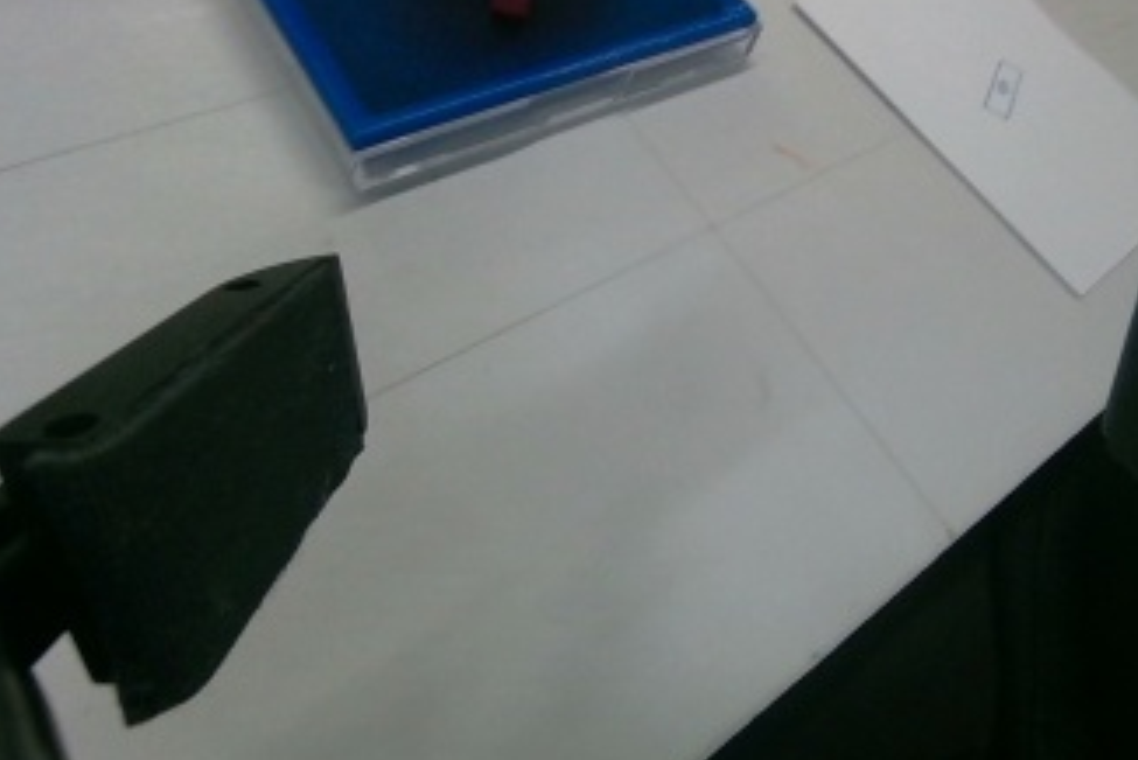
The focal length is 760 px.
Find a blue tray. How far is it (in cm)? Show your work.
Location: (411, 61)
Edges: (285, 42), (709, 42)
Apparent span = 709 - 285 = 424 px
True span ~ 11.8 cm
Distance from the camera = focal length * true span / apparent span = 760 * 11.8 / 424 = 21.2 cm
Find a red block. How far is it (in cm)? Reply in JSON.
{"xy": [516, 1], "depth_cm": 21.4}
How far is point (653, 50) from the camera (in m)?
0.226
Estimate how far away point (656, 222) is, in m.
0.216
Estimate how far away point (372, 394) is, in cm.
17.5
